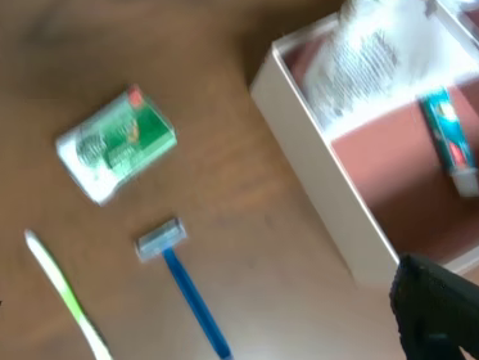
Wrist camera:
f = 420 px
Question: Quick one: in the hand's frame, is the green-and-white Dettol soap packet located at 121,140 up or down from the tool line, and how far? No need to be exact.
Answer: Go 9 centimeters down.

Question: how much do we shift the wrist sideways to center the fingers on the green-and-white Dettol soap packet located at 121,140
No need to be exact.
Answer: Maybe 5 centimeters to the left.

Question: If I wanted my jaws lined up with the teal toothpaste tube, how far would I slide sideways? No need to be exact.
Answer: My estimate is 23 centimeters to the right.

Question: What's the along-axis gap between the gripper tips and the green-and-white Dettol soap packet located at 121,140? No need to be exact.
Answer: Around 24 centimeters to go.

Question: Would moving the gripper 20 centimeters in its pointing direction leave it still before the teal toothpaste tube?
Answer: Yes.

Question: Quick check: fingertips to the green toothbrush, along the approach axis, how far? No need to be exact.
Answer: 19 centimeters in the pointing direction.

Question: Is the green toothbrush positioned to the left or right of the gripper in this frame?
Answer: The green toothbrush? left.

